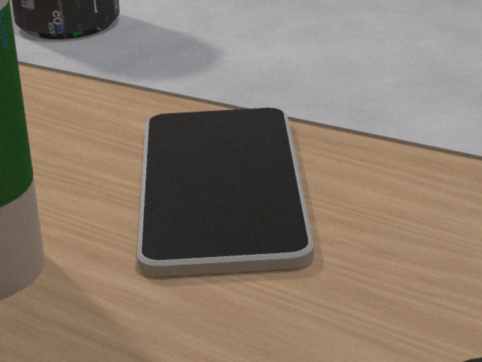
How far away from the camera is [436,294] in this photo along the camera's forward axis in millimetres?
460

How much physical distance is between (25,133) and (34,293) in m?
0.07

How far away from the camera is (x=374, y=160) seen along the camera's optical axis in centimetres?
56.7

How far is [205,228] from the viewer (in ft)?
1.63

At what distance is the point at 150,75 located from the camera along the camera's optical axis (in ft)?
2.20

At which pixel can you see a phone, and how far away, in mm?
(221,195), 524 mm

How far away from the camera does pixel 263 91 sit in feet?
2.11

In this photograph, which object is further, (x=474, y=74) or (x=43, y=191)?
(x=474, y=74)

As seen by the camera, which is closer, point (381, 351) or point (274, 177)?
point (381, 351)

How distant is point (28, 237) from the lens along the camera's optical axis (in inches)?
18.63

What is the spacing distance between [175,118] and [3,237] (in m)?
0.16

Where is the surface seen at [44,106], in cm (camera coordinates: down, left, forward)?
(-4.1, 10.7, 64.3)

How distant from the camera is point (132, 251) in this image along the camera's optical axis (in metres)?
0.50

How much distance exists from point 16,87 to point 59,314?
0.09 metres

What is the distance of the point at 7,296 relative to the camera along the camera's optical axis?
47.1 cm

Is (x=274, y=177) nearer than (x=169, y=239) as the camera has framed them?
No

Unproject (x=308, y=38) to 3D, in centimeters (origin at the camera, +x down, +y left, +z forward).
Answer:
(-8.6, -4.1, 71.3)

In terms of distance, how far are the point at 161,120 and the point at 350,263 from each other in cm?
15.8
